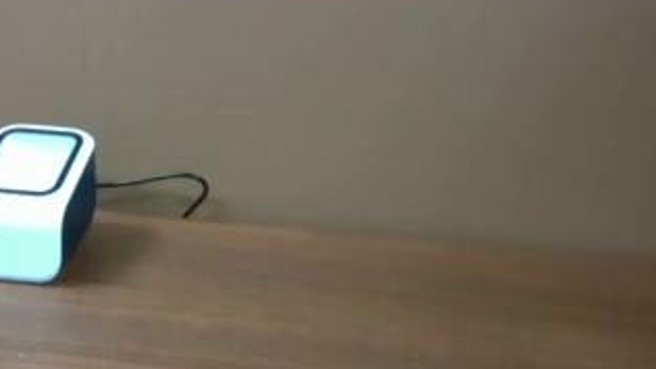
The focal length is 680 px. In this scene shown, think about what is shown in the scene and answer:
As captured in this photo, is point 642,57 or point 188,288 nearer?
point 188,288

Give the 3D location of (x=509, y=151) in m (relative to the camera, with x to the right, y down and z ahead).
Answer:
(0.158, -0.028, 0.612)

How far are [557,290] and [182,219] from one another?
0.332 metres

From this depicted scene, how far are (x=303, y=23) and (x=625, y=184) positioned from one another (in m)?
0.317

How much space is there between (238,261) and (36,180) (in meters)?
0.170

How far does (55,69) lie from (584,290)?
1.612 feet

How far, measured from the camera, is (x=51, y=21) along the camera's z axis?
0.581 meters

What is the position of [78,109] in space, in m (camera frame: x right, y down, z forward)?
(-0.228, -0.068, 0.607)

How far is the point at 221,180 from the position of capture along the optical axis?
628 mm

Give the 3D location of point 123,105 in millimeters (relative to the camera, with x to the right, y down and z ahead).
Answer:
(-184, -70, 605)

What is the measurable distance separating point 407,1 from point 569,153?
0.640 ft

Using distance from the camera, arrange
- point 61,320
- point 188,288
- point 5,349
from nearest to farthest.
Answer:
point 5,349, point 61,320, point 188,288

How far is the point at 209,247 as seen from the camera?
574 millimetres

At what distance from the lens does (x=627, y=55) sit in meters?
0.581

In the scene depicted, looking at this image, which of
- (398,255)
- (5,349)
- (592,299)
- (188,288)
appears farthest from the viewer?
(398,255)

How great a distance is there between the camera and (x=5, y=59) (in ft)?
1.944

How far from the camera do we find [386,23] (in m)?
0.577

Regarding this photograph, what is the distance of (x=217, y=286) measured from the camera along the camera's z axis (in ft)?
1.683

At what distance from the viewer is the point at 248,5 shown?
1.882 ft

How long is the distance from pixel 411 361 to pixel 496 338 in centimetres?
7.4

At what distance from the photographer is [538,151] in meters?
0.611

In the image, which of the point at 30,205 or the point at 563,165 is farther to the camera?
the point at 563,165

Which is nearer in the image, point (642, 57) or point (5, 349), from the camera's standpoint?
point (5, 349)
